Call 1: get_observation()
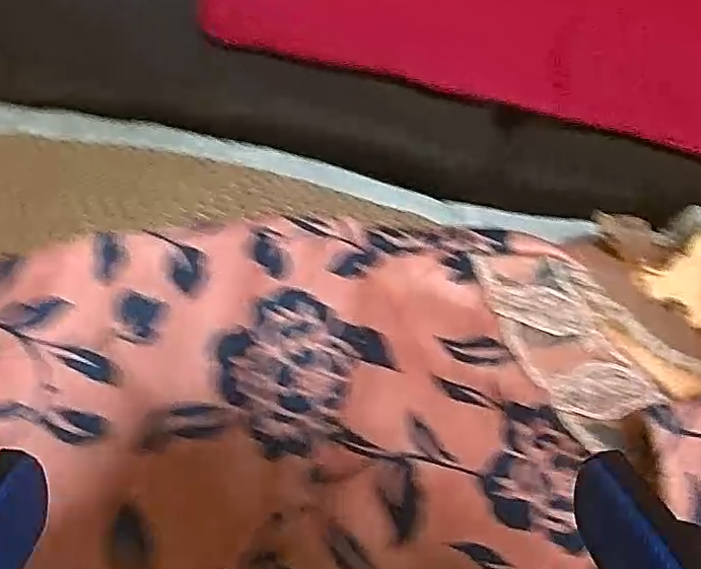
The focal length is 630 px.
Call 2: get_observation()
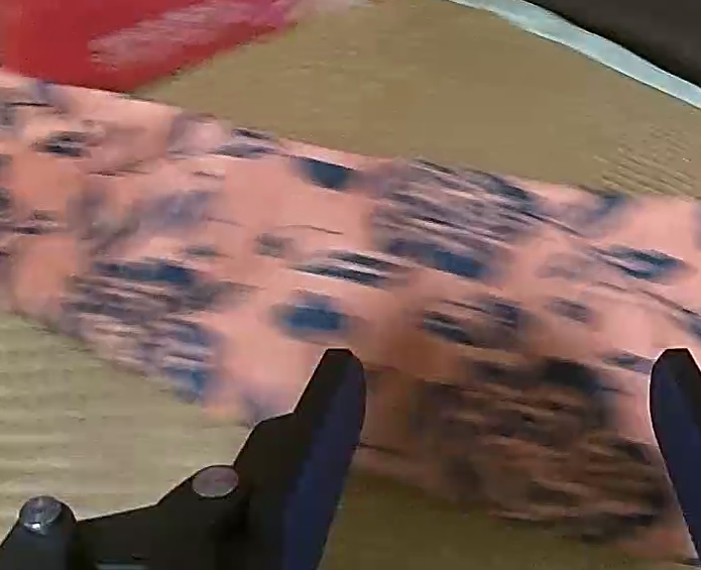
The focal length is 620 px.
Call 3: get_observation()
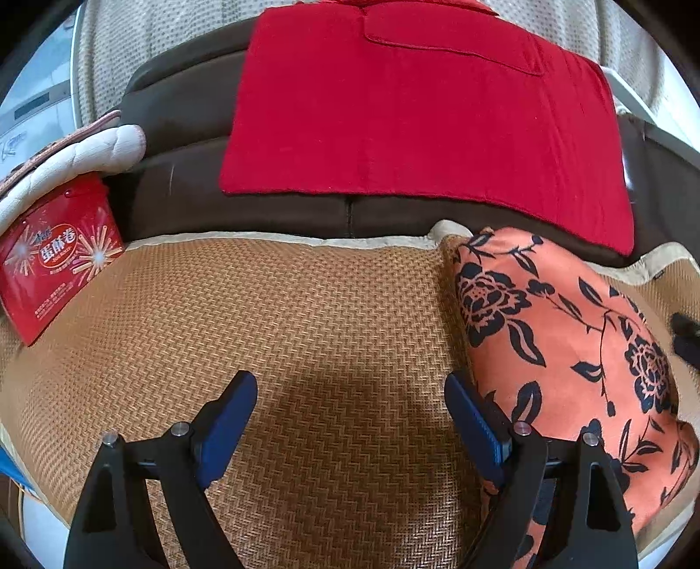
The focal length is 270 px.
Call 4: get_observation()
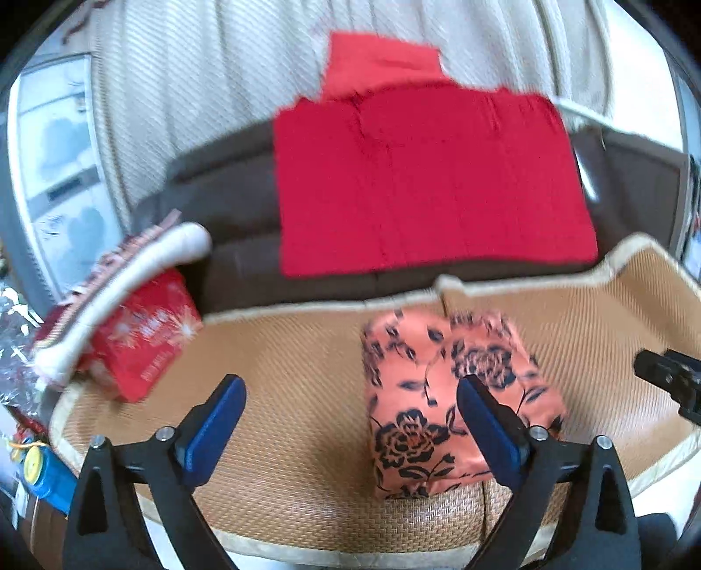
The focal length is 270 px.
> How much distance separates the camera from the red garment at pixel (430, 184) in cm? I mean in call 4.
57.6 cm, roughly.
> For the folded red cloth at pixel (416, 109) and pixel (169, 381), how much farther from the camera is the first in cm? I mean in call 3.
Around 15.9 cm, I think.
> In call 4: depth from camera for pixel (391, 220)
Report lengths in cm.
About 59.6 cm from the camera.
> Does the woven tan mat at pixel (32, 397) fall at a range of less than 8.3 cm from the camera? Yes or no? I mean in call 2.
no
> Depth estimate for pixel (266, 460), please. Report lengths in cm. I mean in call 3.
About 15.0 cm.
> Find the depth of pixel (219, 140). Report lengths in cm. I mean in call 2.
Its depth is about 26.5 cm.
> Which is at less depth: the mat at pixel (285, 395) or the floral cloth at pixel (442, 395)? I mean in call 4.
The floral cloth, it seems.
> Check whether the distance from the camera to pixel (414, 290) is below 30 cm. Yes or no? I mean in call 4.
no
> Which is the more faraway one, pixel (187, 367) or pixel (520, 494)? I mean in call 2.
Pixel (187, 367) is further.
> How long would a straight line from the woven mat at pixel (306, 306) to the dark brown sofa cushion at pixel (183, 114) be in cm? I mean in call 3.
That's roughly 51.6 cm.
